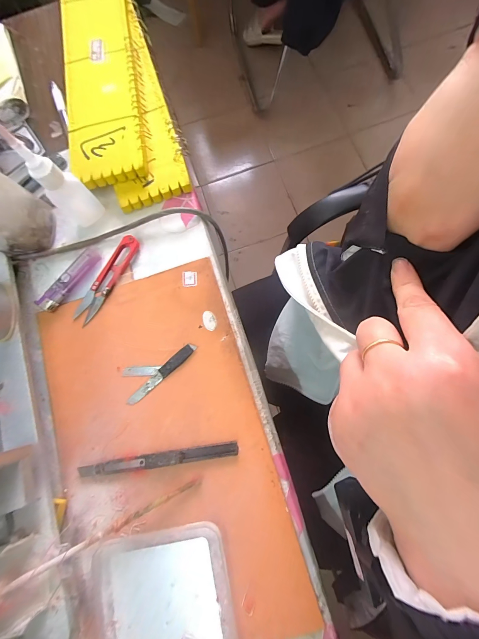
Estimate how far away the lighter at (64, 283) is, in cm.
28.9
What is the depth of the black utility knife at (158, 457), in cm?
24.4
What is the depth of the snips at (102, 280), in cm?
28.4
